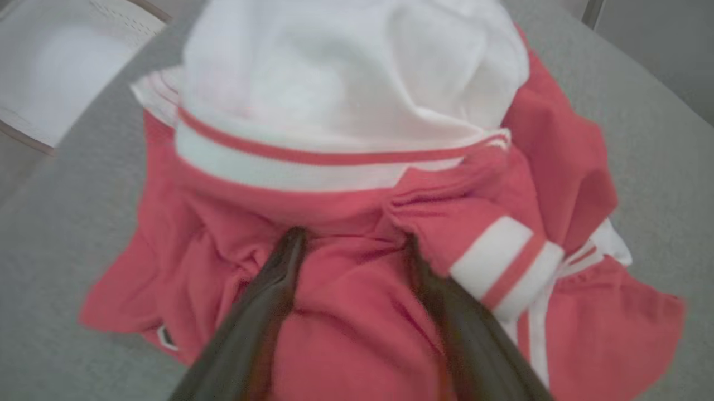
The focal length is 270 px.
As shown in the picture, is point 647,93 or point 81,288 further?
point 647,93

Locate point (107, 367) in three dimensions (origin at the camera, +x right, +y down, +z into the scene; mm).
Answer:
(-115, 72, 120)

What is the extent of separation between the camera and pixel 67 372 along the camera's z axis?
0.378ft

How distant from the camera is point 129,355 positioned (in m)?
0.121

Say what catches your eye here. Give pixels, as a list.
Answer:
- red cloth (346, 322)

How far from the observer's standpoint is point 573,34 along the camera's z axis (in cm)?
21.6

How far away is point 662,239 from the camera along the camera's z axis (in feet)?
0.590

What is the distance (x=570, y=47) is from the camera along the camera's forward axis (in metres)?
0.209

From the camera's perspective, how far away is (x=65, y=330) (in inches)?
4.65

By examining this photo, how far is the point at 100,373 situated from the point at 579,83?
1.132ft

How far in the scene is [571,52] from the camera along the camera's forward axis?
20.7 centimetres

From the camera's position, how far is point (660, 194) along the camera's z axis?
7.46 inches

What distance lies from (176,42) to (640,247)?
1.043ft

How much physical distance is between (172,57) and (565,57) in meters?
0.273

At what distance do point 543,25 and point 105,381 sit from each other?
0.358 m

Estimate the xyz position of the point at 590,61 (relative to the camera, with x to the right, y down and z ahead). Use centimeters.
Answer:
(18.8, -12.2, 21.0)
